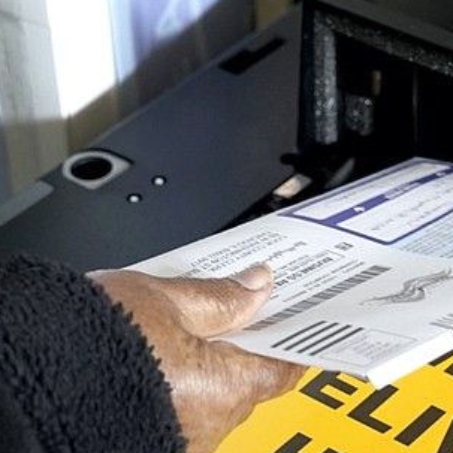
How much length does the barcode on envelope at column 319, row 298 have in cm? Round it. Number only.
7

